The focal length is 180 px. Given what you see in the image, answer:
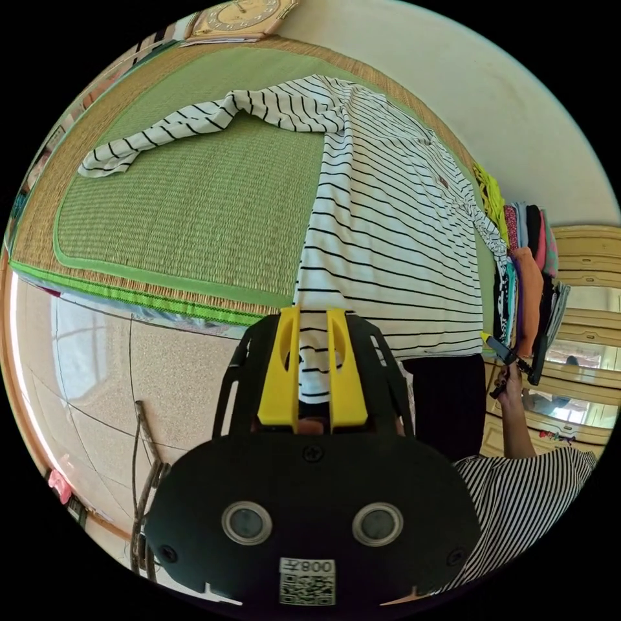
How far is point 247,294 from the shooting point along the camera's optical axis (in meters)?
0.200

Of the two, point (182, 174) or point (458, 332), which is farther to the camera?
point (458, 332)

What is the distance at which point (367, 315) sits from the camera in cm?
25.9

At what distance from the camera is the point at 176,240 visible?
171 mm

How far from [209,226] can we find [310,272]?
138 millimetres

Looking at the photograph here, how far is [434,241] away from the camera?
334 mm

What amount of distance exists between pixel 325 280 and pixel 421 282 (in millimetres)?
214

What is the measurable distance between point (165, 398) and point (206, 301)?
87.0 cm

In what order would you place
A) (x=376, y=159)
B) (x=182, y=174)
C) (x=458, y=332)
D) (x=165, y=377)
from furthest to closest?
1. (x=165, y=377)
2. (x=458, y=332)
3. (x=376, y=159)
4. (x=182, y=174)

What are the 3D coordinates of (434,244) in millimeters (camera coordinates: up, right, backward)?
(162, 272, -333)

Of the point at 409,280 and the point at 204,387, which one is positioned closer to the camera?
the point at 409,280

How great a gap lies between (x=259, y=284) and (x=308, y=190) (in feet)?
0.519

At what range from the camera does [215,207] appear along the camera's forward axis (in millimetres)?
185

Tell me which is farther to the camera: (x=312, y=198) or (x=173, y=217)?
(x=312, y=198)

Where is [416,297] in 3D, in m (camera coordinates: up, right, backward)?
(0.035, 0.193, -0.304)

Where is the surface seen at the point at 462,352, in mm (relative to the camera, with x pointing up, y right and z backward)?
(-102, 436, -413)

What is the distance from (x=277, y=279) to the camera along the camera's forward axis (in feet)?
0.700

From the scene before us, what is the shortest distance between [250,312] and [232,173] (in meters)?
0.194

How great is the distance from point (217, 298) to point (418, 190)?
45.8 cm

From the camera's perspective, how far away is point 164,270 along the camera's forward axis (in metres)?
0.167

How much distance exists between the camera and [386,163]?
0.281m

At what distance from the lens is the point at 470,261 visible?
406mm

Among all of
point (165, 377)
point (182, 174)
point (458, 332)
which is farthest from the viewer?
point (165, 377)
